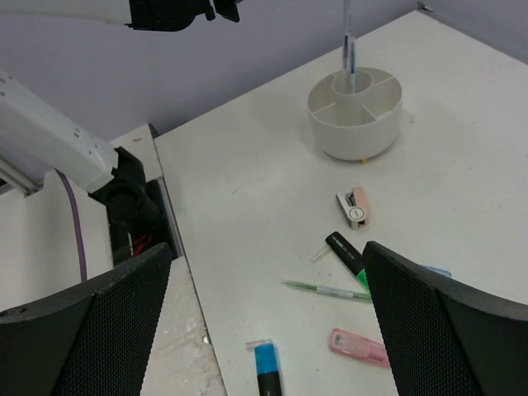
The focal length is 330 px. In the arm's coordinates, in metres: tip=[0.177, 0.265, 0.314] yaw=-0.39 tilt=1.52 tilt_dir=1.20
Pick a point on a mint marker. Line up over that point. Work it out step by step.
Mint marker: pixel (351, 257)
Where the gripper would land: (336, 364)
Gap right in the image ≈ 0.037 m
Gap up in the image ≈ 0.129 m
Image right, in the arm's axes = (cos(yaw), sin(yaw)) = (cos(-0.39), sin(-0.39)) = (0.925, -0.380)
Image up, in the arm's axes = (-sin(yaw), cos(yaw)) = (0.380, 0.925)
Move = gap right × image right + gap up × image up = 0.037 × (0.925, -0.380) + 0.129 × (0.380, 0.925) = (0.083, 0.105) m
New position = tip + move = (0.177, 0.265) + (0.083, 0.105) = (0.260, 0.370) m
Length of the move = √(0.083² + 0.105²) = 0.134 m
Lined up before moving (within 0.02 m)? 0.134 ≥ 0.02, so no
